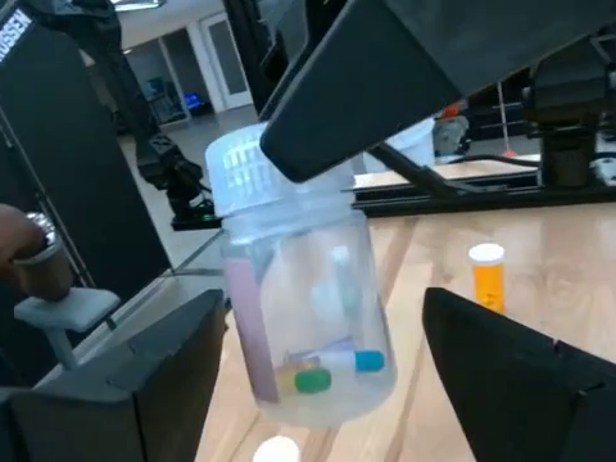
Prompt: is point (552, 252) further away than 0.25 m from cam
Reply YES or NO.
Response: YES

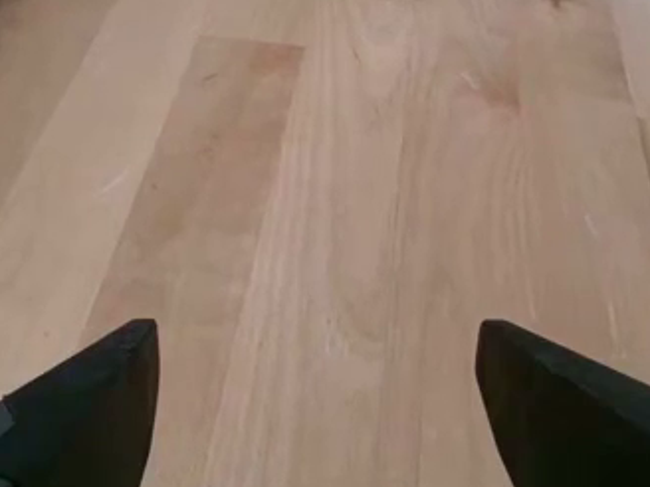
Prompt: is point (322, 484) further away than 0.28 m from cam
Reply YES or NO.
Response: NO

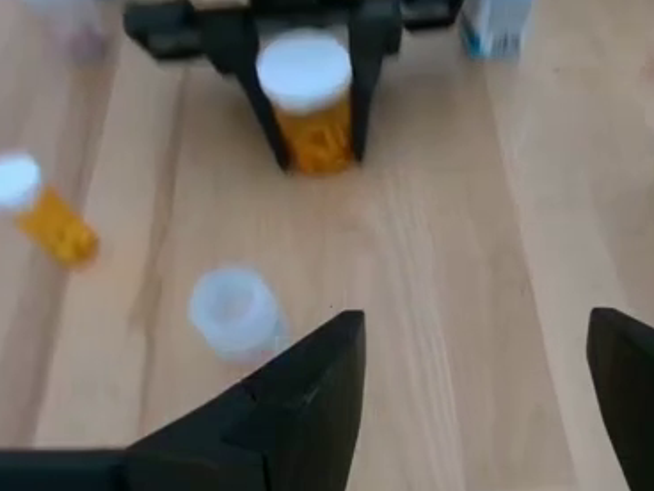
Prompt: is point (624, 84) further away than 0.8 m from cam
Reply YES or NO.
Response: NO

